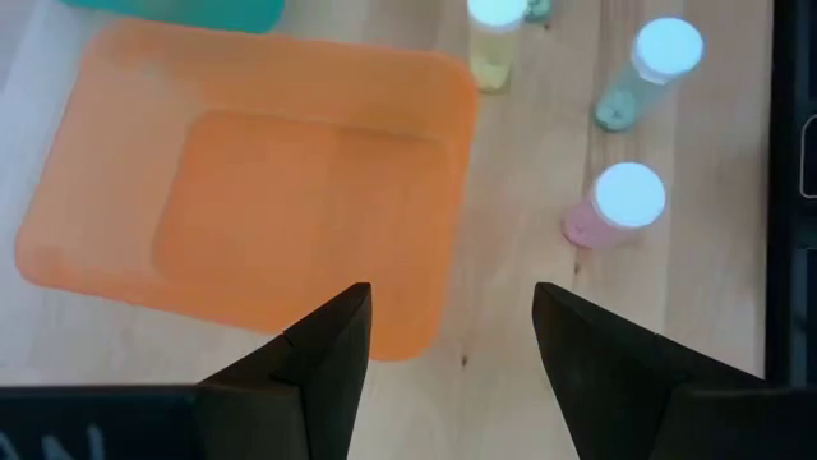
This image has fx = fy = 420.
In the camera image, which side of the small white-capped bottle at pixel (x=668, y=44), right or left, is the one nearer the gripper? left
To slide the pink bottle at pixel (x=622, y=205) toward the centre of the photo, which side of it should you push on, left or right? right
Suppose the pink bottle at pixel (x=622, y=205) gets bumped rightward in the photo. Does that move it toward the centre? no
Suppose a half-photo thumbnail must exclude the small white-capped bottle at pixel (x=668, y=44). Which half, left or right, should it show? left
